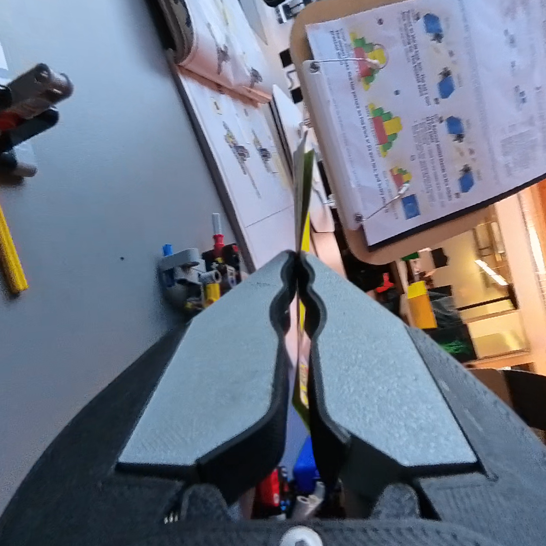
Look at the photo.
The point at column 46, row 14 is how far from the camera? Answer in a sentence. It's roughly 19.5 cm from the lens.
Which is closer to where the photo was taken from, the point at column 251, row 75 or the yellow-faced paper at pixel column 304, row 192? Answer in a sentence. The closer one is the yellow-faced paper at pixel column 304, row 192.
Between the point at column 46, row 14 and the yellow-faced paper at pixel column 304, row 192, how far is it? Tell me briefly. About 15.4 cm.
